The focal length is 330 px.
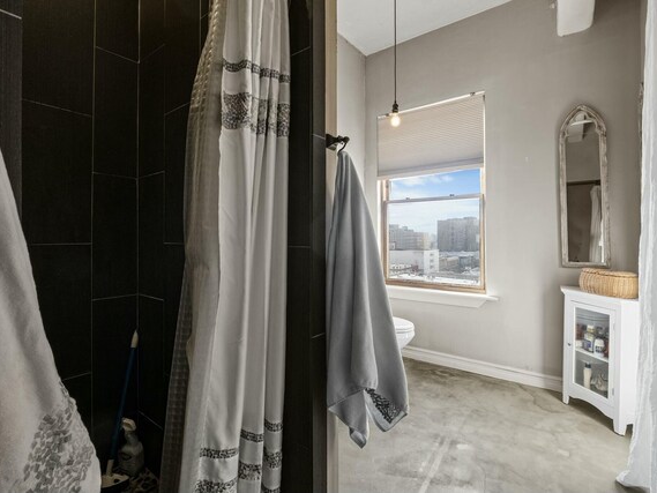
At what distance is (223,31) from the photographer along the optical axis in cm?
89

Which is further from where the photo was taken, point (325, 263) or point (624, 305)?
point (624, 305)

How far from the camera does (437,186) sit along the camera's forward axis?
3069 millimetres

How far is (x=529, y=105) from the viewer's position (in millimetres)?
2511

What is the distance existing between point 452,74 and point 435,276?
1.78 metres

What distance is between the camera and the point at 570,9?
6.91 feet

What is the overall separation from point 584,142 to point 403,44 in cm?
178

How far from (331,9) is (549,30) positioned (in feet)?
7.61

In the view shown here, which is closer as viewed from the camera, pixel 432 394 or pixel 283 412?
pixel 283 412

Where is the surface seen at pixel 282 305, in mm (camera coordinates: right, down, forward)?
(-129, 165, 925)

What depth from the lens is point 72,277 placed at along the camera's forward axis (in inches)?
49.2

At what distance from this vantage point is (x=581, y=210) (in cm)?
232

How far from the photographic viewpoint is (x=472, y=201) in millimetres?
2857

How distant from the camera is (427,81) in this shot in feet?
9.76

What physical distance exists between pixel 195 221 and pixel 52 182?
734 millimetres

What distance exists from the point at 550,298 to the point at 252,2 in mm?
2609

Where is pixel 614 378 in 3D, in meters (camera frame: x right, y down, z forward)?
(1.63, 0.75, 1.89)

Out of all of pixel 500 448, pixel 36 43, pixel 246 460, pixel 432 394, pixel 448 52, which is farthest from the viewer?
pixel 448 52

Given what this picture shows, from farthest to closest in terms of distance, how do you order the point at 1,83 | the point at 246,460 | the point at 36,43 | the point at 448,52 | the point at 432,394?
the point at 448,52, the point at 432,394, the point at 36,43, the point at 246,460, the point at 1,83

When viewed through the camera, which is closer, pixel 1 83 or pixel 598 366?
pixel 1 83

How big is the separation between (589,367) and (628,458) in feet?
2.21

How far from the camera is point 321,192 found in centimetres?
97

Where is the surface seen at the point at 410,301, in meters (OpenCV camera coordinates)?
(0.77, 0.52, 3.11)
